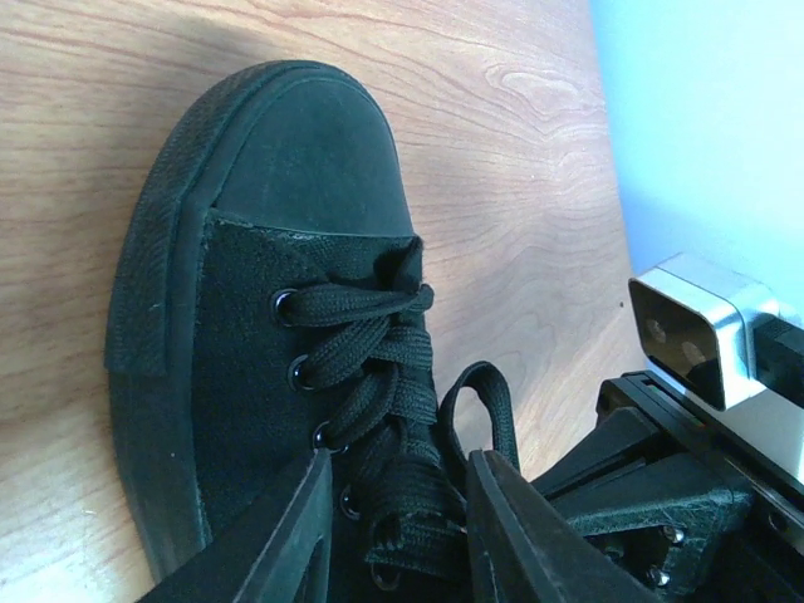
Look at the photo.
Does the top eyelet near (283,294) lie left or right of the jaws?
left
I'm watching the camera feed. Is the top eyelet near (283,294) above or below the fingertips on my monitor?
above
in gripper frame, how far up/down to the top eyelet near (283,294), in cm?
up 2.6 cm
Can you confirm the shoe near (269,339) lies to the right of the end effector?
no
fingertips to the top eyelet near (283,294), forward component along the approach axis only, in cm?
about 3.1 cm
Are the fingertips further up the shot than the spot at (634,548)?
yes
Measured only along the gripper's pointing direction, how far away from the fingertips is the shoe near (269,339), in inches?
about 1.0 in
